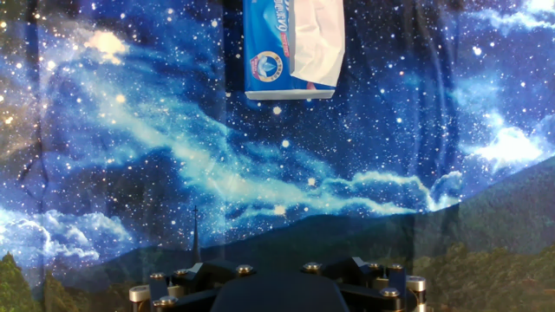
**camera to the spot at 207,116 distance pls
I need it in cm. A rough figure will do.**
44 centimetres.

**For my depth test, please say which of the spot at 481,288 and the spot at 338,49 is the farther object.**
The spot at 481,288.

**Please report the distance between the lens and the spot at 87,180. I need it in cm. A rough figure will do.**
44 centimetres.

**Is the camera more than 30 centimetres away from the spot at 7,79? (yes/no)**
Yes.

**Between the spot at 87,180 and the spot at 463,152, what's the distance? I need it in cm. A rough figure will do.**
42 centimetres.

**What depth would a depth sensor at the camera report for the spot at 463,152? I need it in cm. A rough figure will do.**
44 centimetres.

